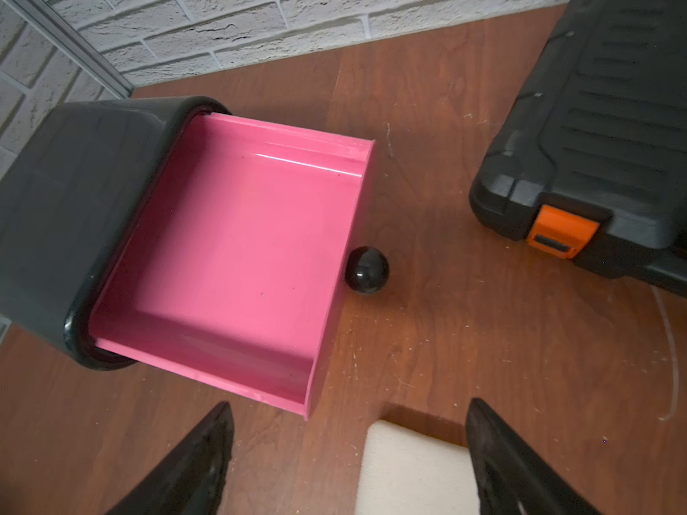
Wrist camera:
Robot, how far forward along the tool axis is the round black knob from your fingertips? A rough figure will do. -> 96 mm.
